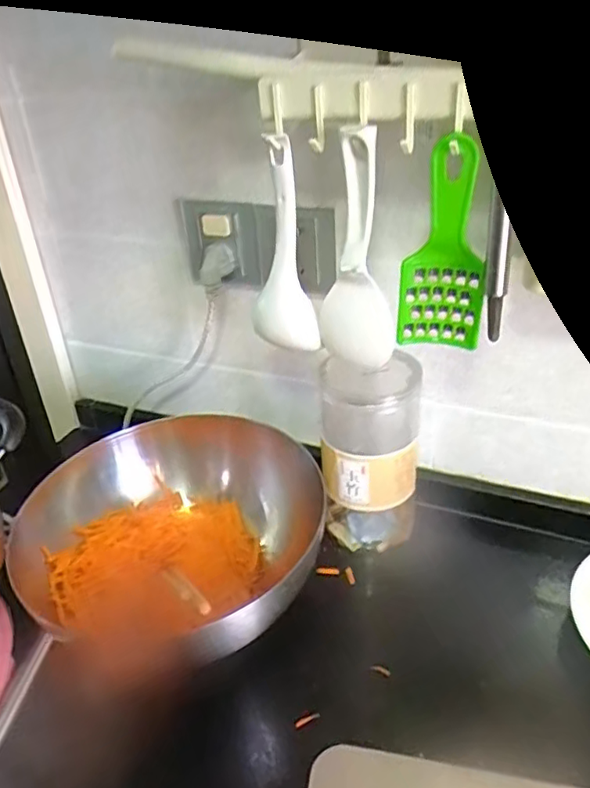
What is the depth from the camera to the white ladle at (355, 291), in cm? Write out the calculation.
Edges: (358, 125), (358, 366)
Real span parallel to the image plane ≈ 19.4 cm
Span in pixels = 366 - 125 = 241 px
Focal length ≈ 610 px
Distance from the camera = focal length · real span / span in pixels = 610 · 19.4 / 241 = 49.1 cm
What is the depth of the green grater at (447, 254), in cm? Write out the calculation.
Edges: (453, 132), (437, 344)
Real span parallel to the image plane ≈ 16.4 cm
Span in pixels = √((453 - 437)² + (344 - 132)²) = 213 px
Distance from the camera = focal length · real span / span in pixels = 610 · 16.4 / 213 = 47.0 cm
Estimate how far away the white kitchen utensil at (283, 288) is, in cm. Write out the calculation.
Edges: (264, 133), (298, 350)
Real span parallel to the image plane ≈ 18.7 cm
Span in pixels = √((298 - 264)² + (350 - 133)²) = 220 px
Distance from the camera = focal length · real span / span in pixels = 610 · 18.7 / 220 = 51.9 cm
